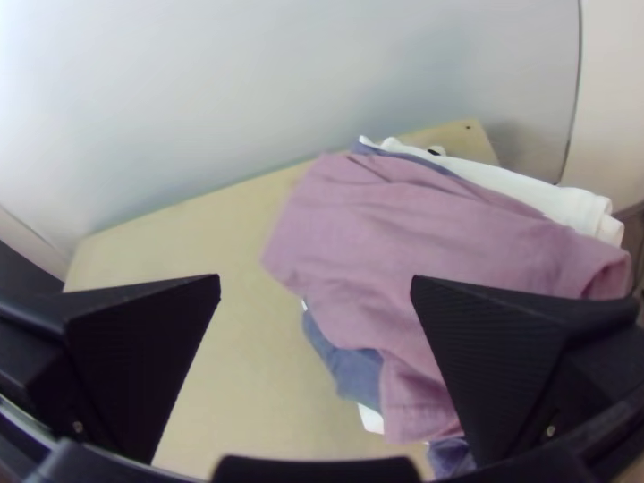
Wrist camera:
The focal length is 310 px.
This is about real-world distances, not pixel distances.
What's the distance between pixel (146,128) and pixel (247,141)? -> about 21.5 cm
Along the viewing direction, how far away is pixel (247,141)? -> about 55.0 cm
Order pixel (146,128) and pixel (233,81) by distance to the camera: which is closest? -> pixel (233,81)
100 cm: is pixel (569,136) farther than that from the camera? True or false? -> false
